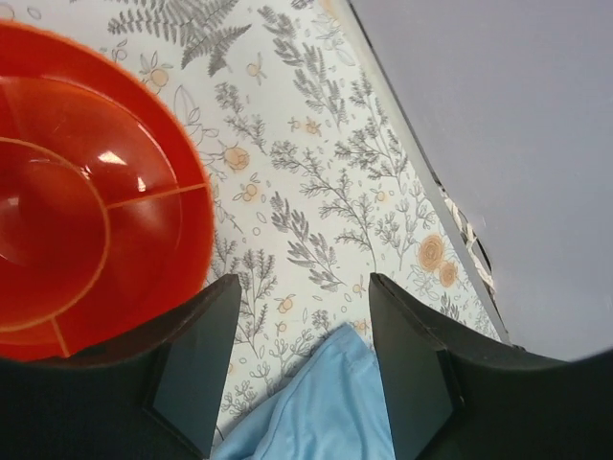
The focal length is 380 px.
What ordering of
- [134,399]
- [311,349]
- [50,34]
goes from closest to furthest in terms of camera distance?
[134,399], [50,34], [311,349]

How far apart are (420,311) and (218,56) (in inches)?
9.24

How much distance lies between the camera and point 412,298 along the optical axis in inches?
4.40

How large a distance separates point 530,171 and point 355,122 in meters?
0.162

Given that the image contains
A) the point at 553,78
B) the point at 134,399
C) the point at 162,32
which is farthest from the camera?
the point at 553,78

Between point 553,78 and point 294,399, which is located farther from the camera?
point 294,399

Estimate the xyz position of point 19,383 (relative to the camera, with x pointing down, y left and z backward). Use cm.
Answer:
(1.7, 3.2, -4.2)

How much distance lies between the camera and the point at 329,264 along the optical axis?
13.15 inches

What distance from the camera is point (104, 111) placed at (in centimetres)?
19.0

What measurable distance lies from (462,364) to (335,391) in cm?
28.4

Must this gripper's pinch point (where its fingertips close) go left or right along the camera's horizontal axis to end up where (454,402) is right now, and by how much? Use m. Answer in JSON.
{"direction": "right", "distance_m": 0.027}

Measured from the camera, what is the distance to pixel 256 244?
0.296 metres

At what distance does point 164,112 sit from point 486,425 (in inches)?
6.23

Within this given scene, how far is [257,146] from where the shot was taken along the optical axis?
0.285 m

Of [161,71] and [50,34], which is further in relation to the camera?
[161,71]

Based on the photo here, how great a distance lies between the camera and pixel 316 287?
331 mm

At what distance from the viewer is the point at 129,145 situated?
19.7 centimetres

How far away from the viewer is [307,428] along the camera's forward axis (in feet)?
0.997

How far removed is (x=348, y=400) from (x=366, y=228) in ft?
0.499

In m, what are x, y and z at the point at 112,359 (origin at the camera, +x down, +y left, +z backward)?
(0.023, 0.035, -0.067)

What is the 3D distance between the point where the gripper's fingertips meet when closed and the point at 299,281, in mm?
173

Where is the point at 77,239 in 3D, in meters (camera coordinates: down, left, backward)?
(0.003, 0.127, -0.207)

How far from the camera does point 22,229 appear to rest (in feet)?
0.654

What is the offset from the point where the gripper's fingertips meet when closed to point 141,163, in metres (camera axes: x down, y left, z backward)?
(-0.057, 0.087, -0.051)

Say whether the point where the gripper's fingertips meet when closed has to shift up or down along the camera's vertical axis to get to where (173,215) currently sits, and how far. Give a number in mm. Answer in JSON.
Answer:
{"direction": "up", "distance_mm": 30}

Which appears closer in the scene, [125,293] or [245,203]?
[125,293]

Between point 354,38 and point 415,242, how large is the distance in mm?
202
